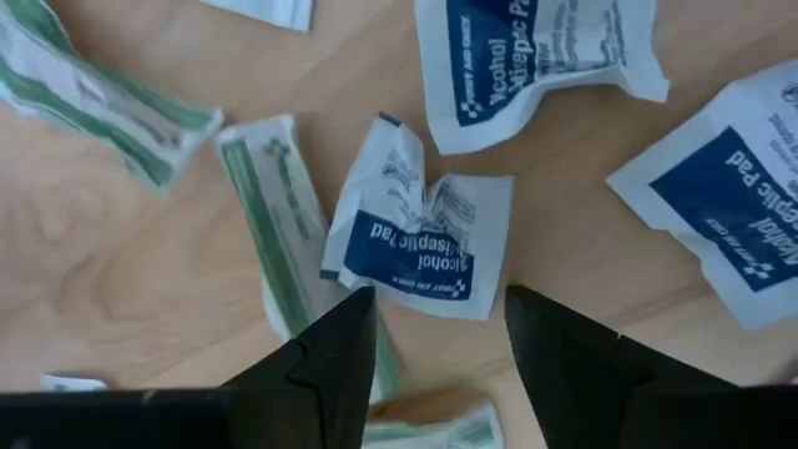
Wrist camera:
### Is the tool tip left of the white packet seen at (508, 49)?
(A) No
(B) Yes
B

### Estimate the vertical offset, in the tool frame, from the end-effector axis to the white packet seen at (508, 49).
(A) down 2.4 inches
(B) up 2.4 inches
B

